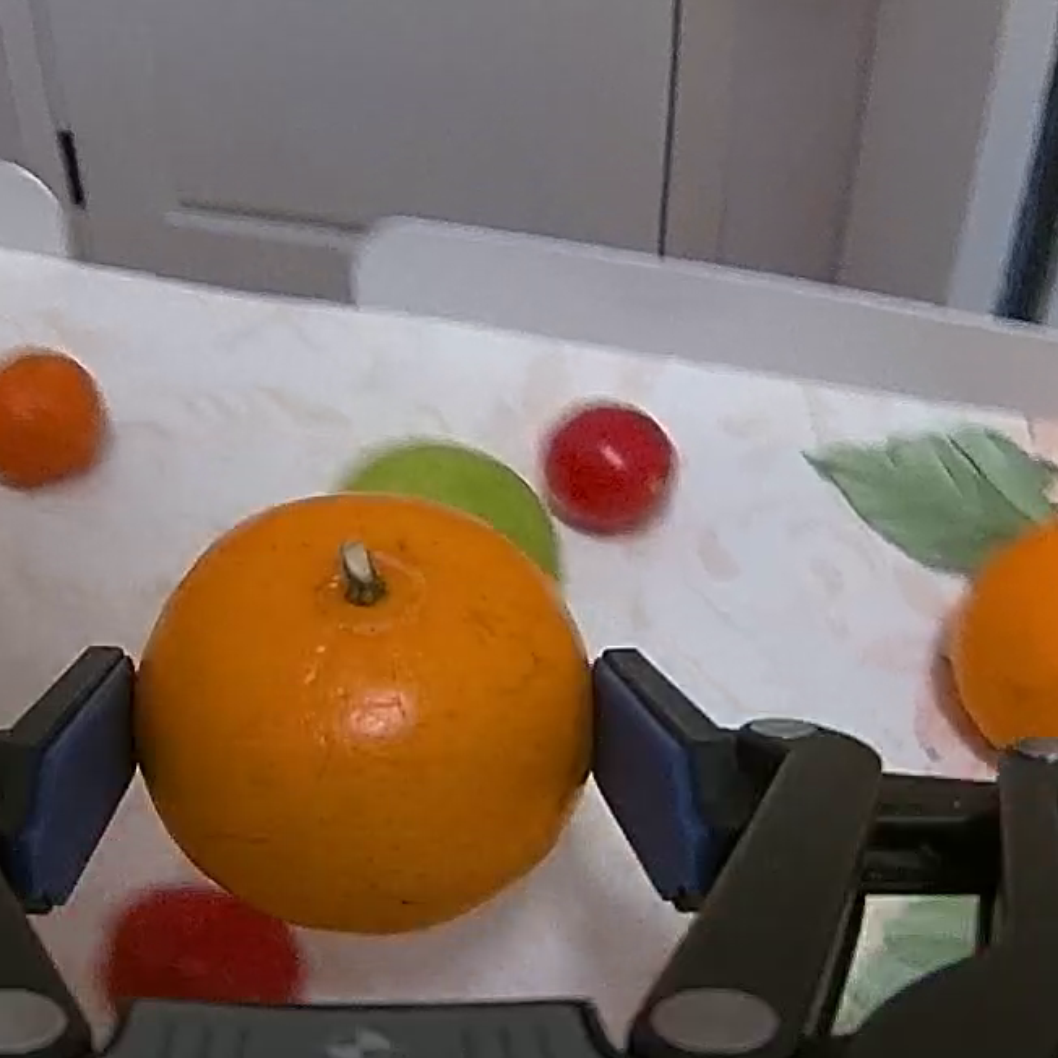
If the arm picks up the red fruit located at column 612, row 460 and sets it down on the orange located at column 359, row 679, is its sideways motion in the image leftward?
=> yes
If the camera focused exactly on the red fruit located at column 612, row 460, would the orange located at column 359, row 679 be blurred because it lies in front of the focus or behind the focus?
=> in front of the focus
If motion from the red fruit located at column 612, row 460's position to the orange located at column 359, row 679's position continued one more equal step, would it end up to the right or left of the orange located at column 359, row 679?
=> left
